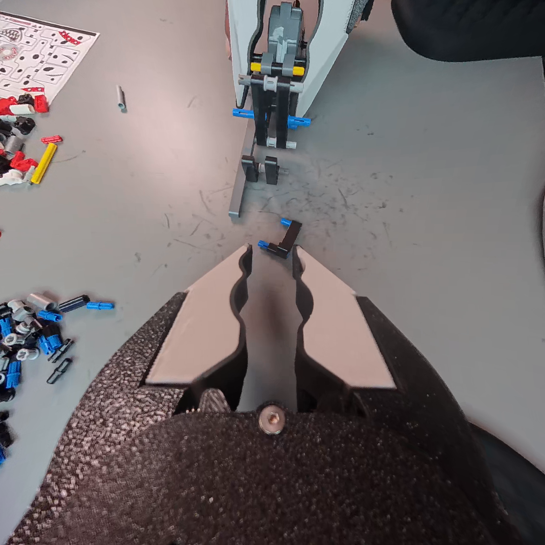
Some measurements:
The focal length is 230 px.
The depth of point (177, 255) is 17cm.
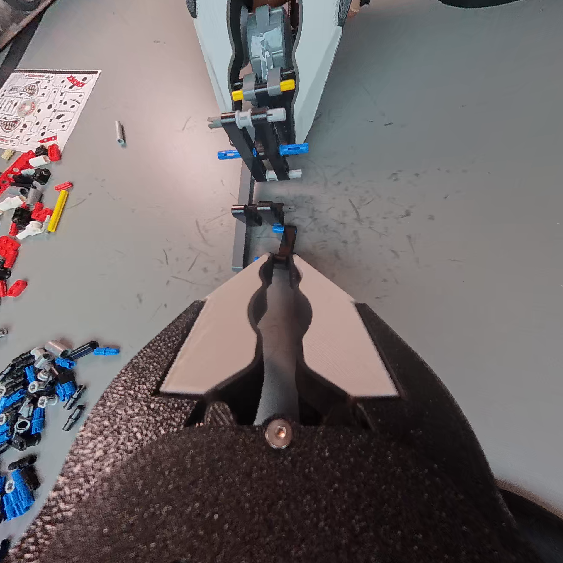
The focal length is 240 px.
The depth of point (37, 321) is 19cm.
